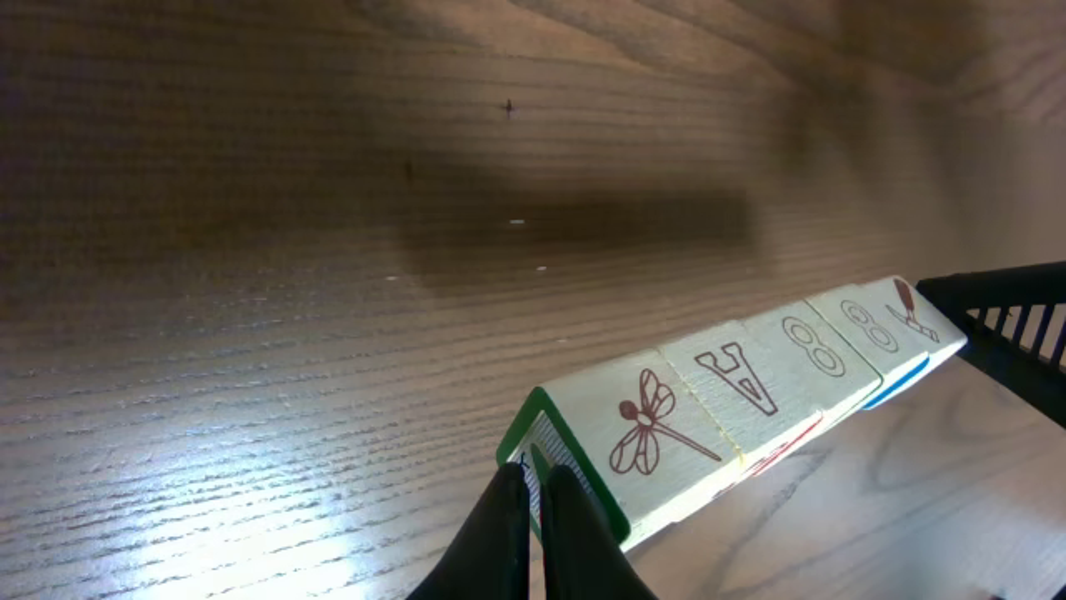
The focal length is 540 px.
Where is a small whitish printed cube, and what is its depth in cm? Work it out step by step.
Position in the image: (768, 417)
Edge pixels: (706, 330), (788, 451)
Apparent size = √((788 − 706)² + (451 − 330)²) = 146 px
True size ≈ 3.1 cm
Depth = focal length × true size ÷ apparent size = 540 × 3.1 ÷ 146 = 11.5 cm
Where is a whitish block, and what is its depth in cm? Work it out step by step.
Position in the image: (617, 422)
Edge pixels: (561, 379), (667, 524)
Apparent size = √((667 − 561)² + (524 − 379)²) = 180 px
True size ≈ 3.1 cm
Depth = focal length × true size ÷ apparent size = 540 × 3.1 ÷ 180 = 9.3 cm
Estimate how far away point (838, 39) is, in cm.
25.5
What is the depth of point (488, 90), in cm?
16.4
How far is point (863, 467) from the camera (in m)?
0.310
